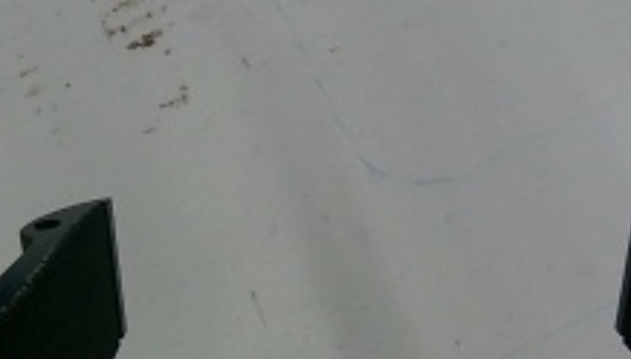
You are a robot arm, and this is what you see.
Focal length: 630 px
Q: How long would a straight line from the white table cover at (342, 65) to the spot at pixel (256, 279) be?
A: Estimated: 101 mm.
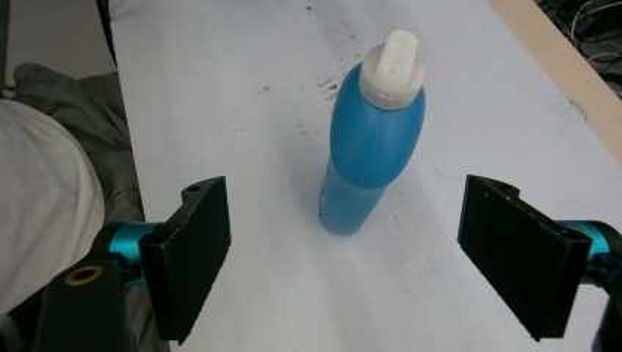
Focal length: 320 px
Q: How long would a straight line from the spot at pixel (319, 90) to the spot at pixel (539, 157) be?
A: Estimated: 261 mm.
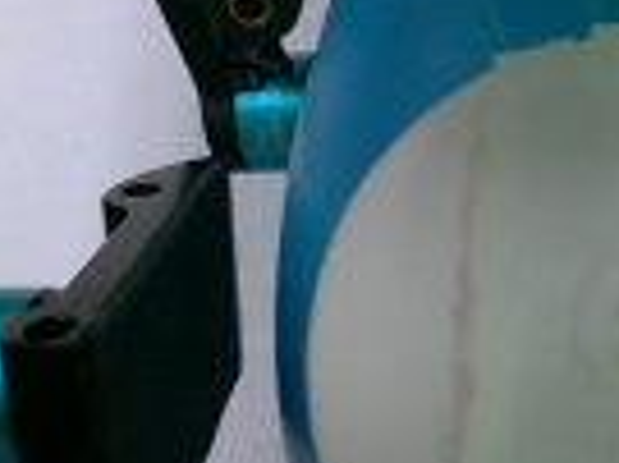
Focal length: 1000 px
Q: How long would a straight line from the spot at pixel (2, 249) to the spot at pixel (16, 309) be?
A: Estimated: 296 mm.
